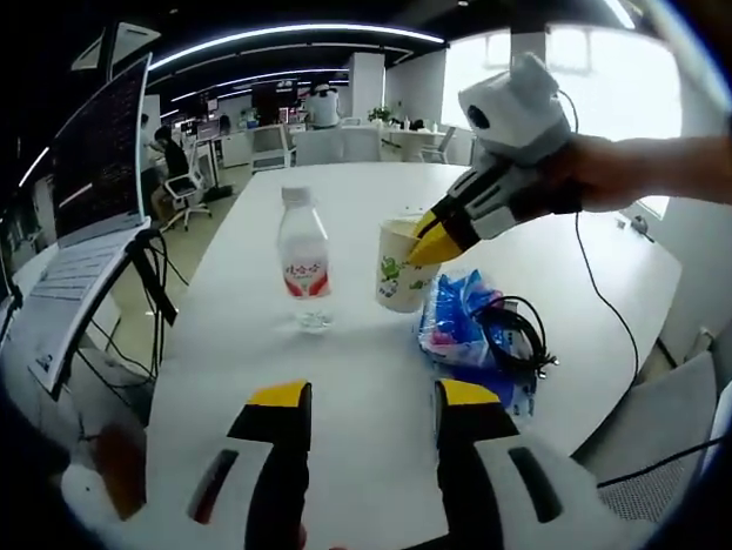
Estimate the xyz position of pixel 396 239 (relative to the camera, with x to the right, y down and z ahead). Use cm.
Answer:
(2.7, -3.1, 21.5)

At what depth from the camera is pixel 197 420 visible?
0.604 ft

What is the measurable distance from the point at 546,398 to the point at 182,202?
355.2cm

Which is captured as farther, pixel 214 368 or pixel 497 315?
pixel 497 315

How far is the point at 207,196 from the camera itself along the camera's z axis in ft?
9.266

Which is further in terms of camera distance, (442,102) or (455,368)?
(442,102)

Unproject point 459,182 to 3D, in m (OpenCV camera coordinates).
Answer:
(0.085, -0.084, 0.203)

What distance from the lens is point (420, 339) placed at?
0.854ft

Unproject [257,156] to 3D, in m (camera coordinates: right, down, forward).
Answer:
(-1.187, -1.283, 2.302)

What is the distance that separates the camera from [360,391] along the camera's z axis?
23.4 cm

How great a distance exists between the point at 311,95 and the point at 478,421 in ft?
9.604

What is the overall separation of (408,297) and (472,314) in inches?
3.87

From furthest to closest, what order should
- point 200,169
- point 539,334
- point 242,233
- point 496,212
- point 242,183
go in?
point 242,183 → point 200,169 → point 242,233 → point 539,334 → point 496,212

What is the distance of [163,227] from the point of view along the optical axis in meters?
2.292

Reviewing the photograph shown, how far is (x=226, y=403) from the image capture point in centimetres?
20.8

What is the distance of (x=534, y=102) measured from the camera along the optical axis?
10.6 centimetres

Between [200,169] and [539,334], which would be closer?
[539,334]

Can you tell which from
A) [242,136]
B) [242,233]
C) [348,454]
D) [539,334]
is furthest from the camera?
[242,136]

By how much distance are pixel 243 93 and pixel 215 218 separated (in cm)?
428.9

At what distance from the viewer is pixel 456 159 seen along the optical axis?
3411 mm

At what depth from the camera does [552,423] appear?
18.0 cm

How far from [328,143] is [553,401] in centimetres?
124.3

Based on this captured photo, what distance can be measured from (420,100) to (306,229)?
5687 millimetres
